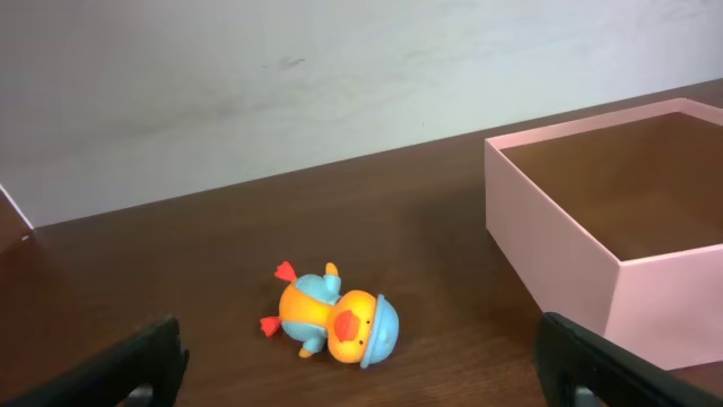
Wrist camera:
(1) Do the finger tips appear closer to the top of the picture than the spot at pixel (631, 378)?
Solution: Yes.
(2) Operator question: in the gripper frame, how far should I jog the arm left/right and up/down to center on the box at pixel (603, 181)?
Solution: 24.0 cm right, 6.7 cm down.
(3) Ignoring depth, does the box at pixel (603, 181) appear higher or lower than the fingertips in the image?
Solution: Higher.
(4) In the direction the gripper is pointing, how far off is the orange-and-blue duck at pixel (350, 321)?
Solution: 13.3 cm.
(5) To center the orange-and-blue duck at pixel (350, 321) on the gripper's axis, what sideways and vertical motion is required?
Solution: 0.9 cm left, 12.3 cm down.
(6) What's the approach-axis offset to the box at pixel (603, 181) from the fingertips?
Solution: 26.6 cm.
